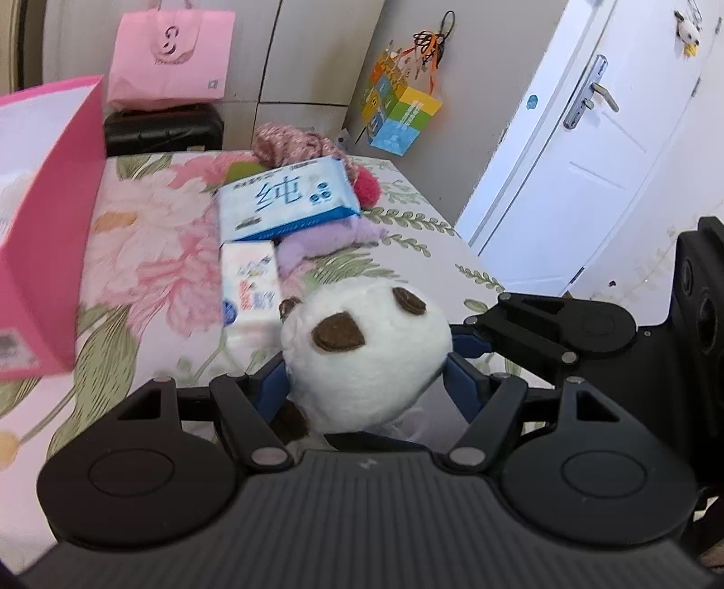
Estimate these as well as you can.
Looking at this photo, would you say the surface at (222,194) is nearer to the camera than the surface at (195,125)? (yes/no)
Yes.
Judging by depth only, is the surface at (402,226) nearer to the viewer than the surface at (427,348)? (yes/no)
No.
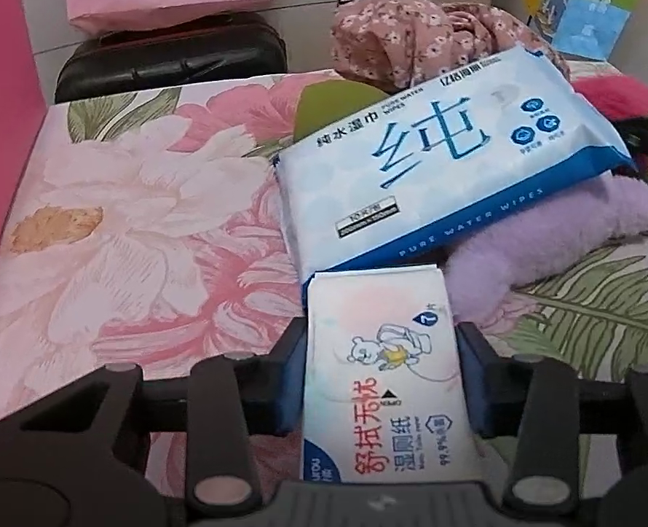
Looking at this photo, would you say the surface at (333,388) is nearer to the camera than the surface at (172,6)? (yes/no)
Yes.
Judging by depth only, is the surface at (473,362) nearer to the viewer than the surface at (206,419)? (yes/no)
No.
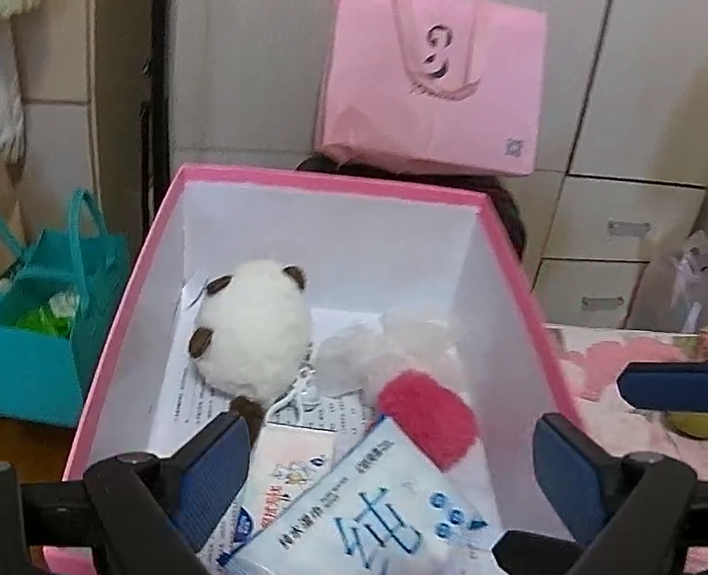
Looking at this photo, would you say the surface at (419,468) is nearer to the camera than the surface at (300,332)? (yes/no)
Yes.
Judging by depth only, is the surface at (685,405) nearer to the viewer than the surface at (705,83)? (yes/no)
Yes.
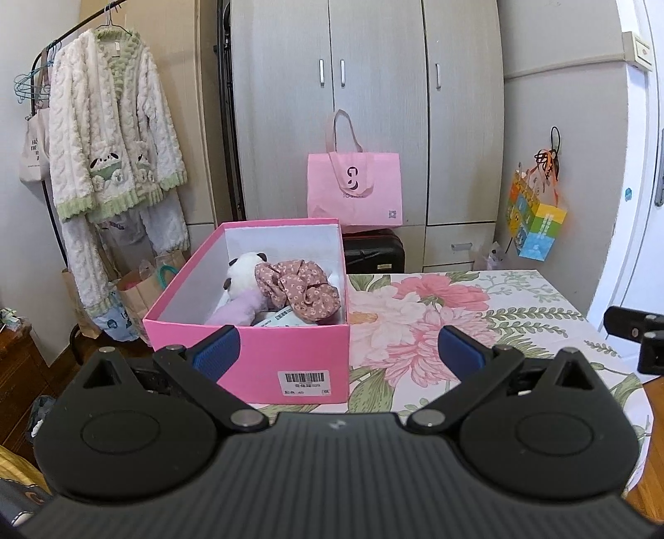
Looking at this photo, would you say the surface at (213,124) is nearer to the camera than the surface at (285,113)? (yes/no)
No.
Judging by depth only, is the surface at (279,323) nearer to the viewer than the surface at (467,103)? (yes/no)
Yes.
